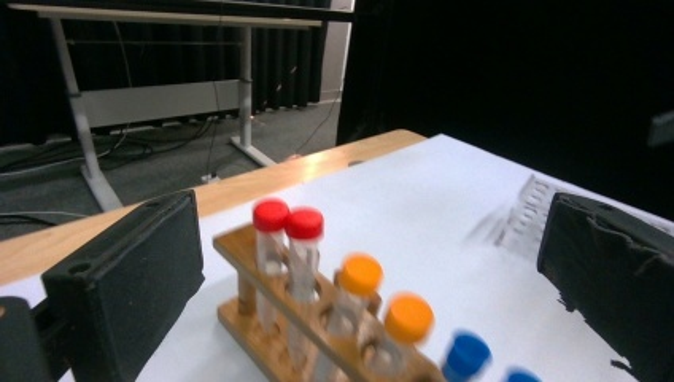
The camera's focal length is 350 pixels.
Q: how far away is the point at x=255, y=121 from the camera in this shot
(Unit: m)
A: 2.367
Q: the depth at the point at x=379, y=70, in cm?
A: 156.3
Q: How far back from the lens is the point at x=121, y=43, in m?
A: 1.583
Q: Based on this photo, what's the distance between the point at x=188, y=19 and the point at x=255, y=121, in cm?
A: 132.3
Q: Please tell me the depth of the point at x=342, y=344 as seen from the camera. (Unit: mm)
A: 181
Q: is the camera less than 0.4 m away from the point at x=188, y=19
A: no
